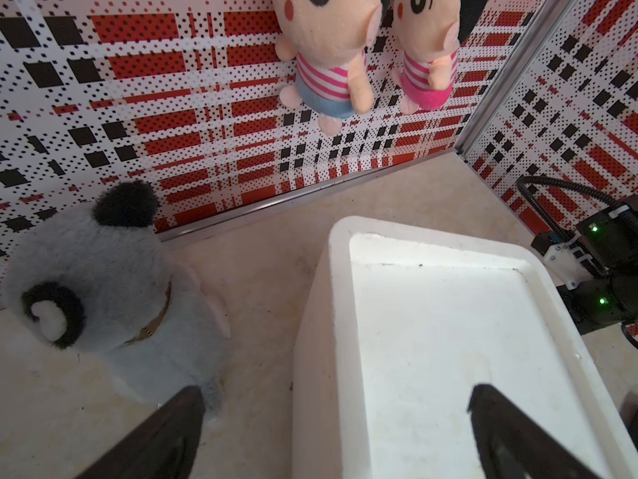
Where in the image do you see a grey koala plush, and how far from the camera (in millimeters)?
(103,286), 221 millimeters

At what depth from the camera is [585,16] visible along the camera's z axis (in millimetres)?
481

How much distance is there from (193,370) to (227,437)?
0.319 ft

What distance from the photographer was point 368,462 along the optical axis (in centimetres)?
12.7

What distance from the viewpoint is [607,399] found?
0.603ft

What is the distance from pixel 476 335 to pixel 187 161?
42.5 cm

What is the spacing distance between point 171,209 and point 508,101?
75.6 cm

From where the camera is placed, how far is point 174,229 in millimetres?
504

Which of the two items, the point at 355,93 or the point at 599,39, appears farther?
the point at 599,39

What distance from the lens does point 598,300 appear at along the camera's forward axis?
353 millimetres

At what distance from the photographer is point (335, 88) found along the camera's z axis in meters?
0.311

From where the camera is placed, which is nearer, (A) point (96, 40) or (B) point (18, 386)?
(A) point (96, 40)

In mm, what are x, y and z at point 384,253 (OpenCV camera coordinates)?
(48, 10, 202)

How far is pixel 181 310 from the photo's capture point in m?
0.308

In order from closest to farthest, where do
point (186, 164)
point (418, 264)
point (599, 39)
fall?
point (418, 264), point (186, 164), point (599, 39)

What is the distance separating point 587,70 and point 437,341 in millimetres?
642

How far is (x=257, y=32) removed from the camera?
33.6 centimetres

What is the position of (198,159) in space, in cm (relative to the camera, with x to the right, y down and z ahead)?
(-18.0, -11.3, 43.9)
